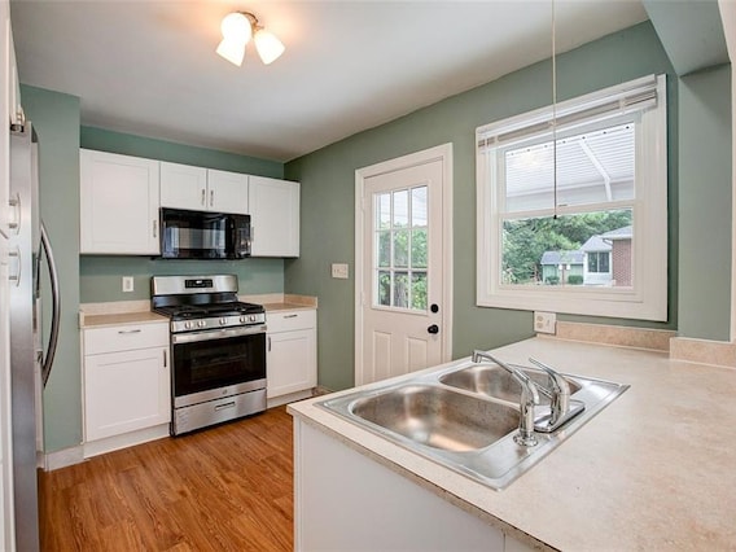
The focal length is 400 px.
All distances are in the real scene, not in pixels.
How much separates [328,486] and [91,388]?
221 centimetres

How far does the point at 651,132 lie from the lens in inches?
71.1

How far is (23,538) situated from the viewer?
1.24m

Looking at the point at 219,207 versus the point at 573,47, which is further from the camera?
the point at 219,207

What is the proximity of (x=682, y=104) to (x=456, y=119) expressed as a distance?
1.21 m

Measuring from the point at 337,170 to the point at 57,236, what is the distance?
2080 mm

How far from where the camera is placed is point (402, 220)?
9.68ft

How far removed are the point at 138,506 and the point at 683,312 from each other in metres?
2.75

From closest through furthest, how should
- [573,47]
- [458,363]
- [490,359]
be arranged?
[490,359], [458,363], [573,47]

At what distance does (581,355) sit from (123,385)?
276cm

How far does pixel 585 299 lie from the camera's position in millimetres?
2016

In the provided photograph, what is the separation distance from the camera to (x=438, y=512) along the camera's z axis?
80 centimetres

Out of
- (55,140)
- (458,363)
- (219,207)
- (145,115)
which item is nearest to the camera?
(458,363)

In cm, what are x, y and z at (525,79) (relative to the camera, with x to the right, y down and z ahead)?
(87, -109, 222)

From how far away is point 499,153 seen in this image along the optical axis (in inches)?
94.1

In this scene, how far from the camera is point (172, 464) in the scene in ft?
8.17

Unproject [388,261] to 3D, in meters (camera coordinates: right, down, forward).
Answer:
(0.15, -0.12, 3.09)

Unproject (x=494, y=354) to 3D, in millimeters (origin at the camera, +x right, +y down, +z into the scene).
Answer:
(591, 367, 1872)

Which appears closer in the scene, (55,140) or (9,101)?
(9,101)

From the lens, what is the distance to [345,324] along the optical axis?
3.41 m

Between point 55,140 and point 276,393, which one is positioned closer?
point 55,140

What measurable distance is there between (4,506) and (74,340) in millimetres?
1939

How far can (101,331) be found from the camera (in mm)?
2566
